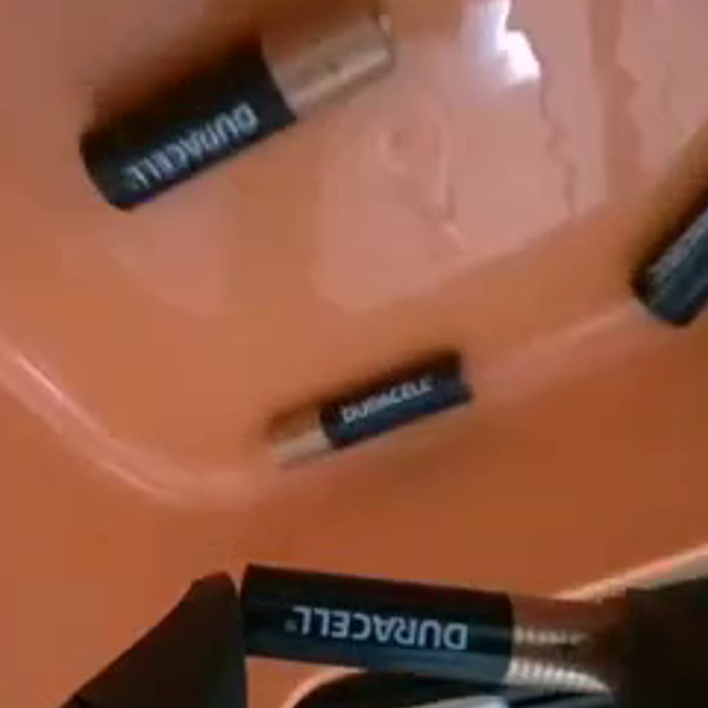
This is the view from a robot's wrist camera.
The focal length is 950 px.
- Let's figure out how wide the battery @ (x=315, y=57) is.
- The battery @ (x=315, y=57) measures 1.3 centimeters across.
